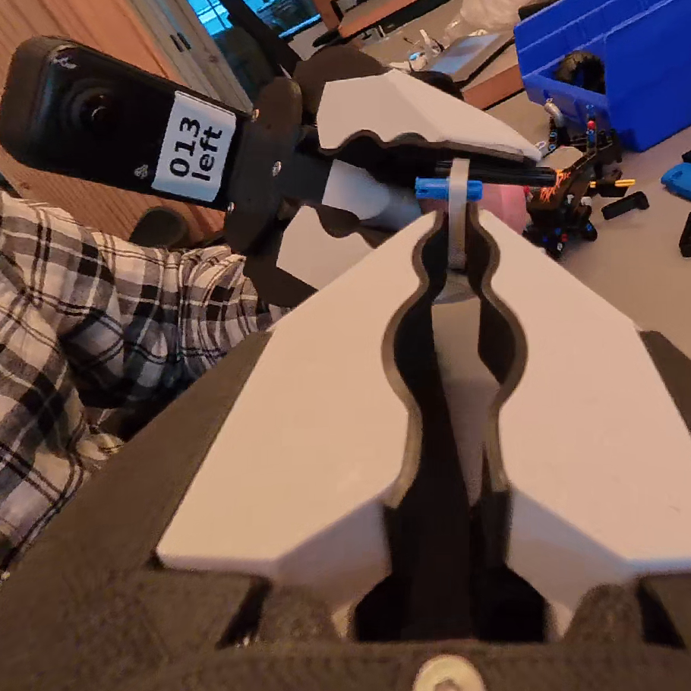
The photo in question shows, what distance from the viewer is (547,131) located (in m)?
0.59

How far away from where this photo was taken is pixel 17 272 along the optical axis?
1.165 ft

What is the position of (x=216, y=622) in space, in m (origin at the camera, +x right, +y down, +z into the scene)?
(-0.011, 0.025, 0.065)

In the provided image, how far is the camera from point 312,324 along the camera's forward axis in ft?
0.32

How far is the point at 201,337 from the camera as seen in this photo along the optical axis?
43.9cm

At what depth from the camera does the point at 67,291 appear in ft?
1.33

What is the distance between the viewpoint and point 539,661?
0.05 meters

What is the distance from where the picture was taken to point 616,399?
7.9 cm

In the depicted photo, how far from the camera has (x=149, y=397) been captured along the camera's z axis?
1.547 ft

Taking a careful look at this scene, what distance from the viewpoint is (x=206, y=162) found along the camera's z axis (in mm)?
256
